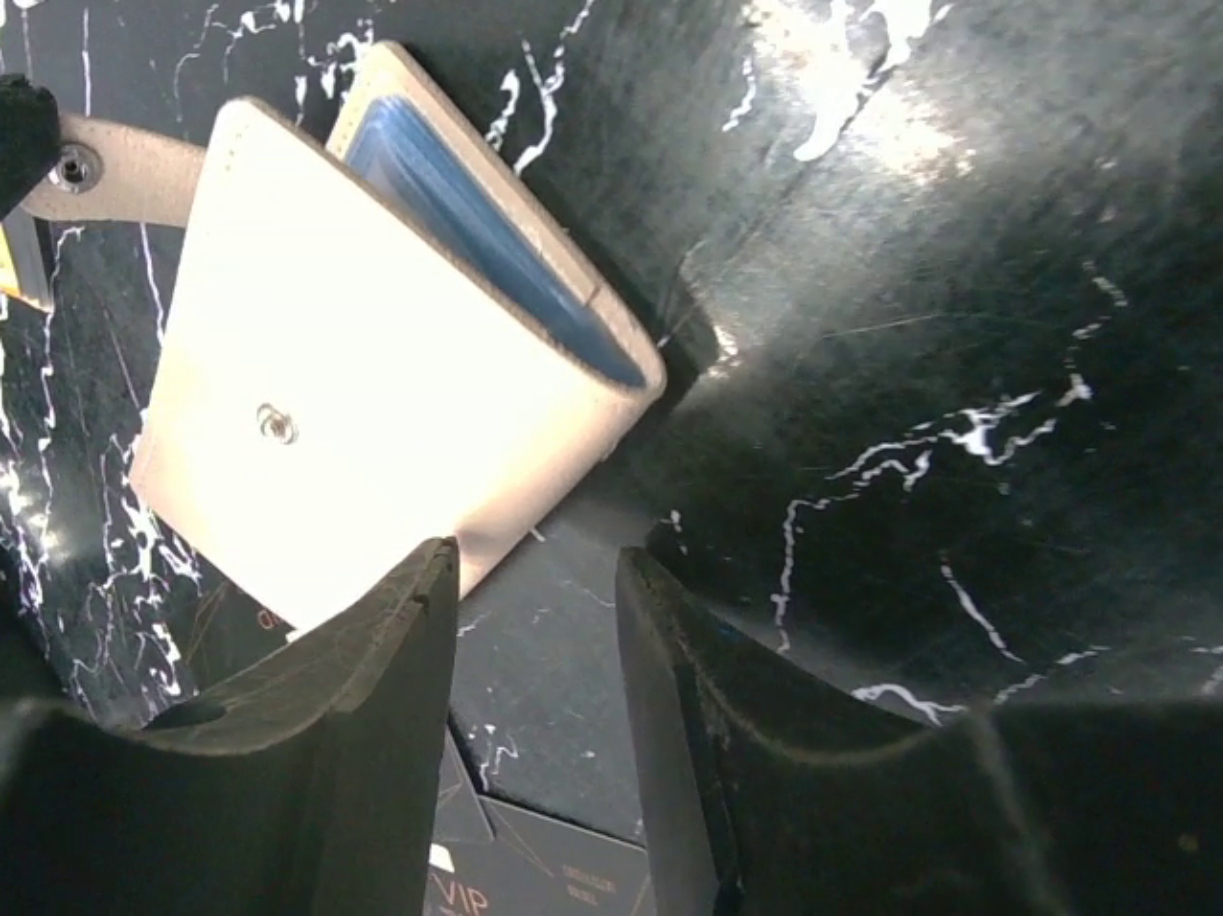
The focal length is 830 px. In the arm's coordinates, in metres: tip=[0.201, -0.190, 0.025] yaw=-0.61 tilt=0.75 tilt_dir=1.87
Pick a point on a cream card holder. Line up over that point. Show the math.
Cream card holder: at (411, 368)
Where the gripper would land: (573, 533)
Offset right in the image ≈ -0.016 m
Offset up in the image ≈ 0.037 m
Image right, in the arm's axes = (cos(yaw), sin(yaw)) = (cos(-0.61), sin(-0.61)) = (0.820, -0.573)
Image up, in the arm's axes = (-sin(yaw), cos(yaw)) = (0.573, 0.820)
Move = offset right × image right + offset up × image up = -0.016 × (0.820, -0.573) + 0.037 × (0.573, 0.820) = (0.008, 0.040) m
Goal = tip + move = (0.201, -0.190) + (0.008, 0.040) = (0.209, -0.150) m
Length of the move = √(0.008² + 0.040²) = 0.041 m
Lined up to begin with (within 0.02 m)? 0.041 ≥ 0.02, so no
